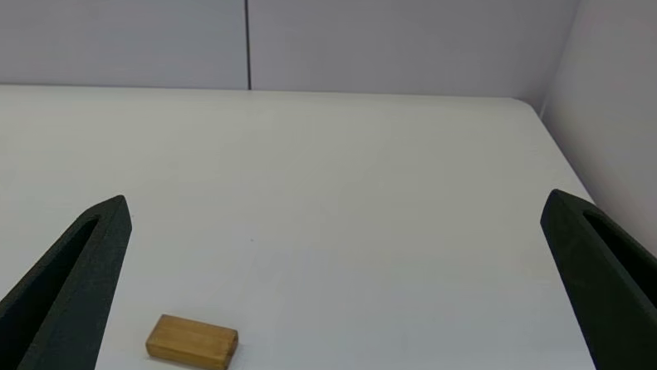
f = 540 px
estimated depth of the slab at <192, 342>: 12.9 inches
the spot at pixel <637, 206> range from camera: 19.2 inches
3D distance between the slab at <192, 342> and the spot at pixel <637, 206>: 15.6 inches
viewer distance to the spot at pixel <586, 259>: 4.2 inches
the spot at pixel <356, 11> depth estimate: 24.1 inches
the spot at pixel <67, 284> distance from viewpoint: 3.4 inches
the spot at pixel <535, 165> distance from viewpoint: 21.5 inches
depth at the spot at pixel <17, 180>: 19.5 inches
